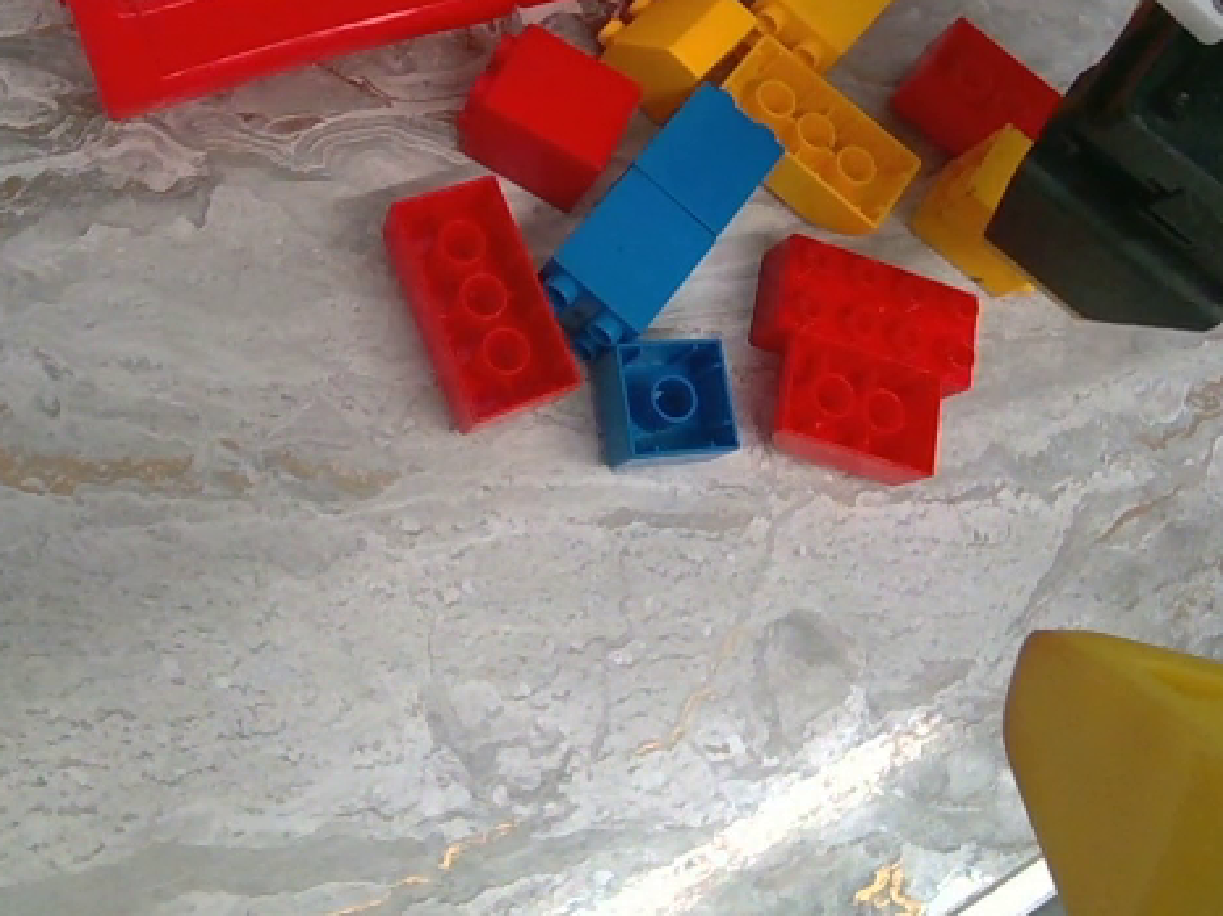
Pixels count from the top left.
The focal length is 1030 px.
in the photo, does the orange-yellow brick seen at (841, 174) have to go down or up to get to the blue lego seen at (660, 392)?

Down.

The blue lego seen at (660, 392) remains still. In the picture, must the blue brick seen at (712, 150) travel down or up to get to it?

Down.

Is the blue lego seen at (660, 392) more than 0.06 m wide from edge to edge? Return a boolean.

False

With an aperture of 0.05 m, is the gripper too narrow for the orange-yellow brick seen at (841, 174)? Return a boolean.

False

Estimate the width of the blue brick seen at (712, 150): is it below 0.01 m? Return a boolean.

False

